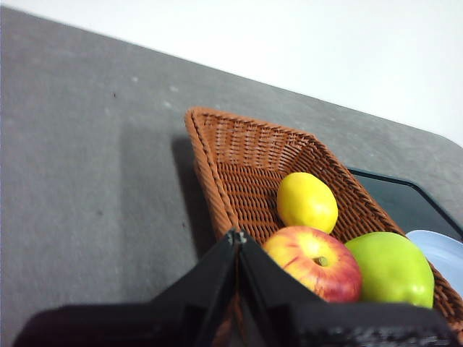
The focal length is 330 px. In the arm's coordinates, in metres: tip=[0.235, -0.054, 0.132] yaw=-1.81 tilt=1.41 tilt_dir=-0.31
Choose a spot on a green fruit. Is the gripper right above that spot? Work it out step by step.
Green fruit: at (391, 269)
Spot straight below the gripper: below the image
Gap right in the image: about 0.137 m
Gap up in the image: about 0.078 m
Image right, in the arm's axes = (cos(yaw), sin(yaw)) = (cos(-1.81), sin(-1.81)) = (-0.237, -0.972)
Image up, in the arm's axes = (-sin(yaw), cos(yaw)) = (0.972, -0.237)
Move = gap right * image right + gap up * image up = 0.137 * (-0.237, -0.972) + 0.078 * (0.972, -0.237) = (0.043, -0.152) m
New position = tip + move = (0.235, -0.054) + (0.043, -0.152) = (0.278, -0.206) m
Length of the move = sqrt(0.043^2 + (-0.152)^2) = 0.158 m
Lined up (within 0.02 m)? 0.158 >= 0.02, so no
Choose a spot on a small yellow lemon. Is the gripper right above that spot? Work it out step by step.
Small yellow lemon: at (307, 202)
Spot straight below the gripper: below the image
Gap right in the image: about 0.098 m
Gap up in the image: about 0.165 m
Image right, in the arm's axes = (cos(yaw), sin(yaw)) = (cos(-1.81), sin(-1.81)) = (-0.237, -0.972)
Image up, in the arm's axes = (-sin(yaw), cos(yaw)) = (0.972, -0.237)
Move = gap right * image right + gap up * image up = 0.098 * (-0.237, -0.972) + 0.165 * (0.972, -0.237) = (0.137, -0.134) m
New position = tip + move = (0.235, -0.054) + (0.137, -0.134) = (0.372, -0.188) m
Length of the move = sqrt(0.137^2 + (-0.134)^2) = 0.192 m
Lined up (within 0.02 m)? 0.192 >= 0.02, so no
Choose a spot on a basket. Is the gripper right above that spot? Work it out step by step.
Basket: at (239, 163)
Spot straight below the gripper: below the image
Gap right in the image: about 0.047 m
Gap up in the image: about 0.279 m
Image right, in the arm's axes = (cos(yaw), sin(yaw)) = (cos(-1.81), sin(-1.81)) = (-0.237, -0.972)
Image up, in the arm's axes = (-sin(yaw), cos(yaw)) = (0.972, -0.237)
Move = gap right * image right + gap up * image up = 0.047 * (-0.237, -0.972) + 0.279 * (0.972, -0.237) = (0.260, -0.112) m
New position = tip + move = (0.235, -0.054) + (0.260, -0.112) = (0.495, -0.166) m
Length of the move = sqrt(0.260^2 + (-0.112)^2) = 0.283 m
Lined up (within 0.02 m)? 0.283 >= 0.02, so no
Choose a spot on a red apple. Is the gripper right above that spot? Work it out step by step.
Red apple: at (315, 262)
Spot straight below the gripper: below the image
Gap right in the image: about 0.077 m
Gap up in the image: about 0.070 m
Image right, in the arm's axes = (cos(yaw), sin(yaw)) = (cos(-1.81), sin(-1.81)) = (-0.237, -0.972)
Image up, in the arm's axes = (-sin(yaw), cos(yaw)) = (0.972, -0.237)
Move = gap right * image right + gap up * image up = 0.077 * (-0.237, -0.972) + 0.070 * (0.972, -0.237) = (0.050, -0.091) m
New position = tip + move = (0.235, -0.054) + (0.050, -0.091) = (0.285, -0.145) m
Length of the move = sqrt(0.050^2 + (-0.091)^2) = 0.104 m
Lined up (within 0.02 m)? 0.104 >= 0.02, so no
